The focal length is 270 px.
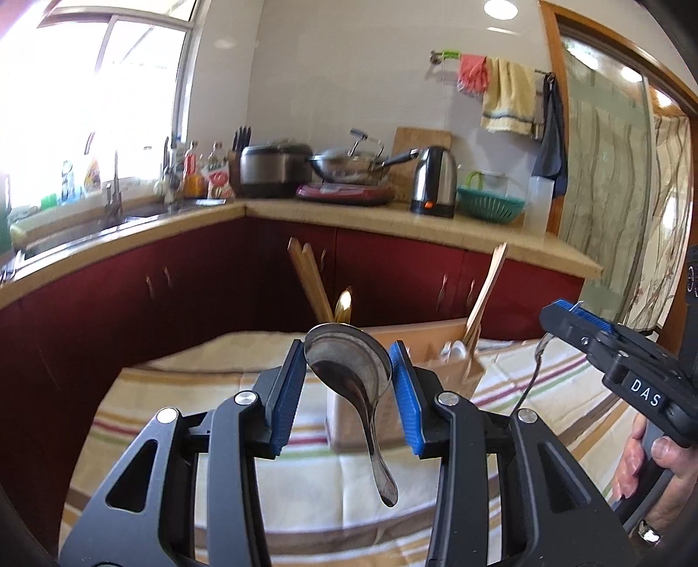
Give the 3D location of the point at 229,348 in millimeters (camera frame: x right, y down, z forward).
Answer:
(-231, 129, 473)

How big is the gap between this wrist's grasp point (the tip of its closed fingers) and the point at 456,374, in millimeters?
180

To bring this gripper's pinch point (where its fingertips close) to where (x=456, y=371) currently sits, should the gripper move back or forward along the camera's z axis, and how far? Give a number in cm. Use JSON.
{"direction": "forward", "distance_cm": 12.2}

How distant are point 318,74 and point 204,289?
124.8cm

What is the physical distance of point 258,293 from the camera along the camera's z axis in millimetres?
998

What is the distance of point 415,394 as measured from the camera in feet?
0.275

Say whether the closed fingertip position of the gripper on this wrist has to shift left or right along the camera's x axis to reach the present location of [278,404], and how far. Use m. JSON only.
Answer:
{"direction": "left", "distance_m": 0.023}

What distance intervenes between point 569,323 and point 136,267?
2.563ft

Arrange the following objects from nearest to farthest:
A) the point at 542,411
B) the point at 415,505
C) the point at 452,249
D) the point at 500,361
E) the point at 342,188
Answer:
the point at 415,505 < the point at 542,411 < the point at 500,361 < the point at 452,249 < the point at 342,188

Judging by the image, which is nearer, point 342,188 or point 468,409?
point 468,409

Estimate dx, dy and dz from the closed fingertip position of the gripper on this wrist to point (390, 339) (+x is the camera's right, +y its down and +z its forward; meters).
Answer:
(0.046, 0.030, 0.162)

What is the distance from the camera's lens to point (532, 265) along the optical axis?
585mm

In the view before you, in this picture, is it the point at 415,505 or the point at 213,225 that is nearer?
the point at 415,505

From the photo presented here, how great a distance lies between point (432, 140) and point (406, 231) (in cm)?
65.6

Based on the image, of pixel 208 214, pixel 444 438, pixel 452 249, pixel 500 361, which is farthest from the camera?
pixel 208 214

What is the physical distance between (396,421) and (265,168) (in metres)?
0.974

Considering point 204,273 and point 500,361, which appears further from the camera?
point 204,273

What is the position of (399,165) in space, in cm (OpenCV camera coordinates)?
(22.8, -51.9, 111.2)

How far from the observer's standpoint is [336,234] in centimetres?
77.9

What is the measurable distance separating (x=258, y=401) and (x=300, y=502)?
24.2 cm

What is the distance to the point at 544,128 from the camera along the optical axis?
77.2 cm

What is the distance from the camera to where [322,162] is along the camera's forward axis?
914mm

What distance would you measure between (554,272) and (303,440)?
0.698 meters

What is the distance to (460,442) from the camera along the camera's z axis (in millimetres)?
59

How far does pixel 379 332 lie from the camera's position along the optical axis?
289mm

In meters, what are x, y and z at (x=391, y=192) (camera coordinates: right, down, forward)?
(0.166, -0.353, 1.011)

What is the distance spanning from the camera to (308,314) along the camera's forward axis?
0.922 meters
